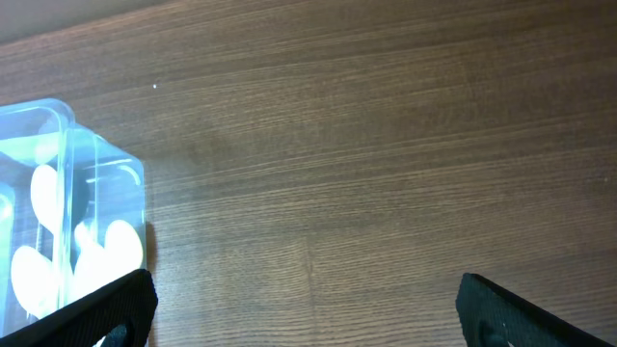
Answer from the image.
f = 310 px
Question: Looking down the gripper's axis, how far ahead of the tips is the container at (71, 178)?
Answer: 0.110 m

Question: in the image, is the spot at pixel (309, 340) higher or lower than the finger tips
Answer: Lower

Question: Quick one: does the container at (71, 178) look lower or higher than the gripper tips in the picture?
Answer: Higher

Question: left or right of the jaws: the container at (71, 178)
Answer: Left

